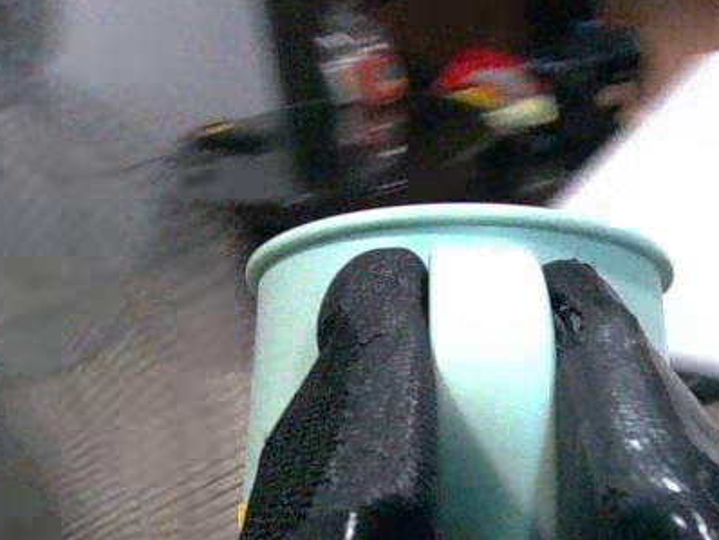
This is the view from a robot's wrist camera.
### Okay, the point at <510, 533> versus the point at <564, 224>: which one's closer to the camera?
the point at <510, 533>

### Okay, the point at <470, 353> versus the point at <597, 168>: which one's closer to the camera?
the point at <470, 353>

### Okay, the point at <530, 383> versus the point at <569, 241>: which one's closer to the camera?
the point at <530, 383>

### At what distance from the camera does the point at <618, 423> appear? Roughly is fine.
60 millimeters

